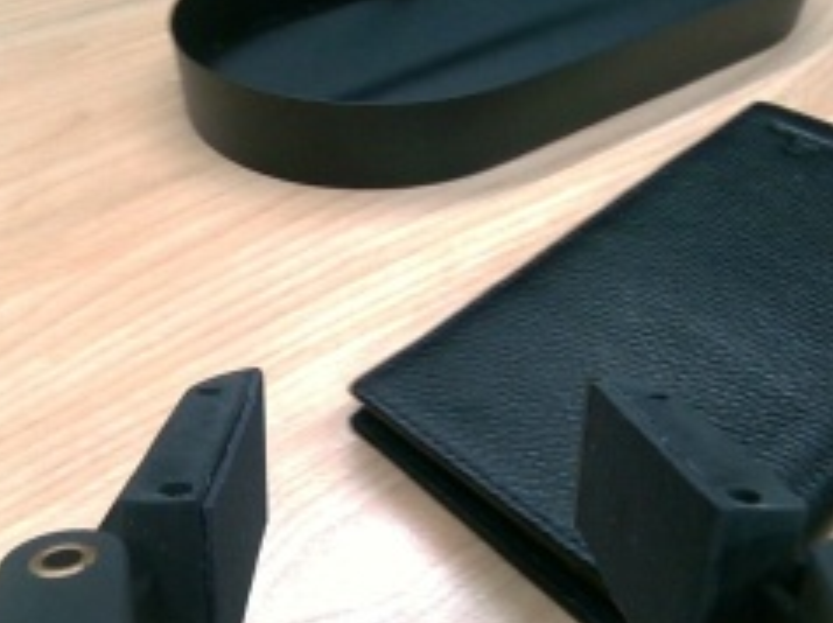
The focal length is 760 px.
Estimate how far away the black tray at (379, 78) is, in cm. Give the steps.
Real size ≈ 19.9 cm
Edge pixels: (183, 77), (701, 77)
Size in the image = 701 - 183 = 518 px
Distance = focal length · real size / size in the image = 760 · 19.9 / 518 = 29.2 cm
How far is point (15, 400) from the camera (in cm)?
19.7
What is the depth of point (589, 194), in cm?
25.2
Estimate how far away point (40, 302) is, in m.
0.22
